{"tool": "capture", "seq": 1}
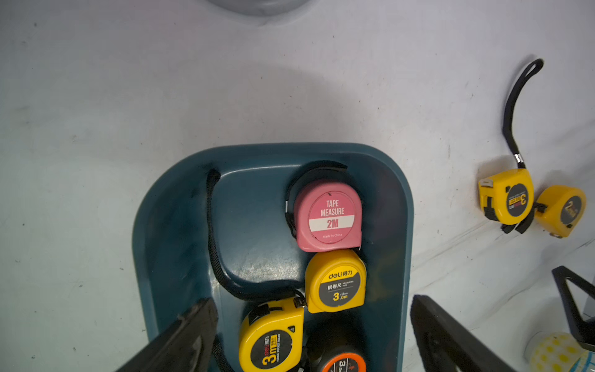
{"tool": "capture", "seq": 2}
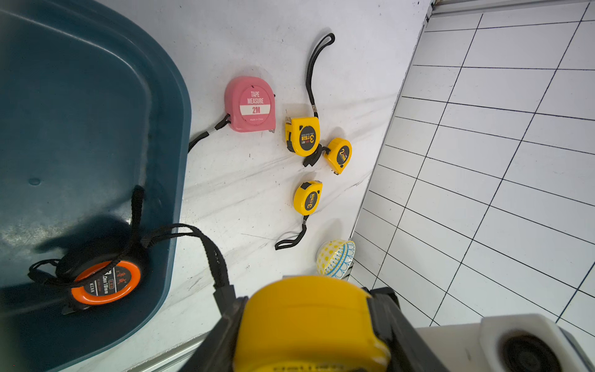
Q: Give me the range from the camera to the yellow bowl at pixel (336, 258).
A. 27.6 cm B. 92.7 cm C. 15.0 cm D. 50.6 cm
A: D. 50.6 cm
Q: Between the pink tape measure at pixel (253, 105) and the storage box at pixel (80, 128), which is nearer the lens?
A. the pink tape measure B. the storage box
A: B. the storage box
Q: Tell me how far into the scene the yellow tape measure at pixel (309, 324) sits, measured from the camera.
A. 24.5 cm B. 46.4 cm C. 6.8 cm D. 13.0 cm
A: C. 6.8 cm
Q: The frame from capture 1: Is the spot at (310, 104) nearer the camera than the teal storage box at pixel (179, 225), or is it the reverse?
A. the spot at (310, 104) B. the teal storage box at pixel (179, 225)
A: B. the teal storage box at pixel (179, 225)
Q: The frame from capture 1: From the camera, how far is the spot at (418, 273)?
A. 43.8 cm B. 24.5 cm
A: B. 24.5 cm
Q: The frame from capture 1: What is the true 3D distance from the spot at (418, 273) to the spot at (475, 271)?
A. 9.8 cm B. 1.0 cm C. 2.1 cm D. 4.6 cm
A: A. 9.8 cm
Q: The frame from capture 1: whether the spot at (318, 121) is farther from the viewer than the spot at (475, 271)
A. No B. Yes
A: A. No
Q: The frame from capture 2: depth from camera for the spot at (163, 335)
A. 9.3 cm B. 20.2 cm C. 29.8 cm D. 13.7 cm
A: C. 29.8 cm
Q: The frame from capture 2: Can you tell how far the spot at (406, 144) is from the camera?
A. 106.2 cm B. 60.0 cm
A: B. 60.0 cm
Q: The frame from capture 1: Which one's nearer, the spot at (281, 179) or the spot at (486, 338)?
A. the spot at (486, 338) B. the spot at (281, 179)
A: B. the spot at (281, 179)
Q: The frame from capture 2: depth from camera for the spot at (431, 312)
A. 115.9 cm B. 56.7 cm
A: B. 56.7 cm
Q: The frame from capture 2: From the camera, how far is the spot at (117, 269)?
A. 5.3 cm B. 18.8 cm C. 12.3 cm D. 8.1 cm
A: B. 18.8 cm
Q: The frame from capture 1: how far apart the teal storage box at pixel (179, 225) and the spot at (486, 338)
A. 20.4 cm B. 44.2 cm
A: B. 44.2 cm
